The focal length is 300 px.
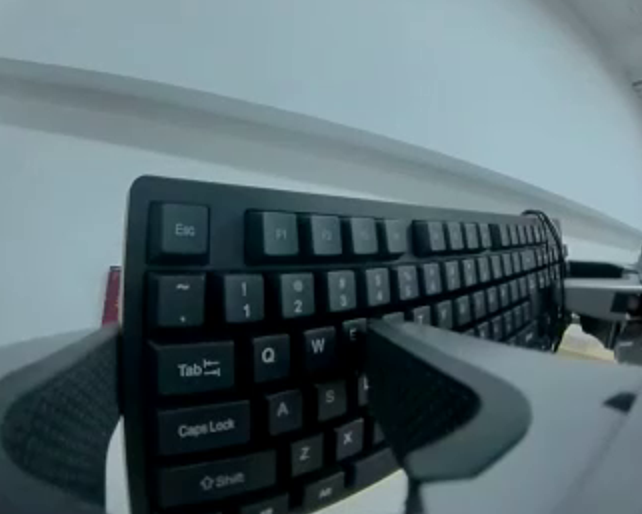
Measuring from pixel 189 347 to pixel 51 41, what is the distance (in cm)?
85.4

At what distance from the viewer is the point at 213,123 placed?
76.6 centimetres

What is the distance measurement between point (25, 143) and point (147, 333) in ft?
3.082

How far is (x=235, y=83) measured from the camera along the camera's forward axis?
0.620 m

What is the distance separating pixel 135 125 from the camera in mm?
675

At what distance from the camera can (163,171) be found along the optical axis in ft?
2.396

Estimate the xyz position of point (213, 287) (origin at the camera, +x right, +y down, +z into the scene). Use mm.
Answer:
(-35, 11, 98)

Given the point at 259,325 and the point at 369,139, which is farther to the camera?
the point at 369,139

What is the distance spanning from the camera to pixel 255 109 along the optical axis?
0.695m

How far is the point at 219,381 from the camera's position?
9.8cm

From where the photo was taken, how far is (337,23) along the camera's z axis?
716 mm

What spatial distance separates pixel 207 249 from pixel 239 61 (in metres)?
0.722

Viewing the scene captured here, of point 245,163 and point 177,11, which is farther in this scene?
point 245,163

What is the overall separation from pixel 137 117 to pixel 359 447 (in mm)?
888

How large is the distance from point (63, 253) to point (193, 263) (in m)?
0.845

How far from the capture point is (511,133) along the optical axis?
41.58 inches

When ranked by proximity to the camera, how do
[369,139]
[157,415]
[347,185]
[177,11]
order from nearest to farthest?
[157,415] → [177,11] → [369,139] → [347,185]

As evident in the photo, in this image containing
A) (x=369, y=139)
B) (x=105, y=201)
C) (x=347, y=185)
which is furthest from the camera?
(x=347, y=185)

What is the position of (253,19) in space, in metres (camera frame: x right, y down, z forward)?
(-0.153, -0.618, 0.614)

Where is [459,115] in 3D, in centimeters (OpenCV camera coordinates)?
(48.2, -44.4, 92.8)

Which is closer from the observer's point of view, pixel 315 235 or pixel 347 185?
pixel 315 235

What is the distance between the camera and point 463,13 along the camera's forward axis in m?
0.942

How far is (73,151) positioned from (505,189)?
5.255ft
